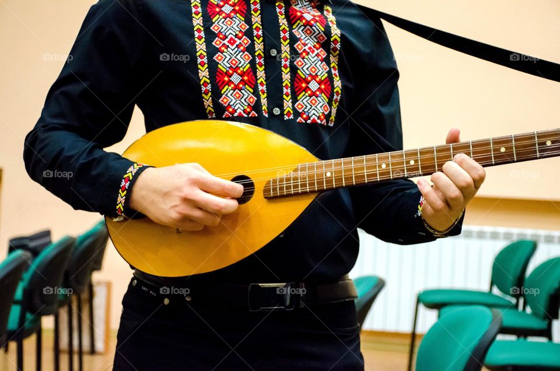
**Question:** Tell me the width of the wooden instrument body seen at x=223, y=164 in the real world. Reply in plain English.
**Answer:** I'd say 0.8 feet.

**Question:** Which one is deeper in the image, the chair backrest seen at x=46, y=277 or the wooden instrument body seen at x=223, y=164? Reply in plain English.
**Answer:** The chair backrest, I'd say.

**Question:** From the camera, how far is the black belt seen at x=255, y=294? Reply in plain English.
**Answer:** I'd estimate 4.4 feet.

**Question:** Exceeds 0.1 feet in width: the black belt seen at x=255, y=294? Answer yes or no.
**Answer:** yes

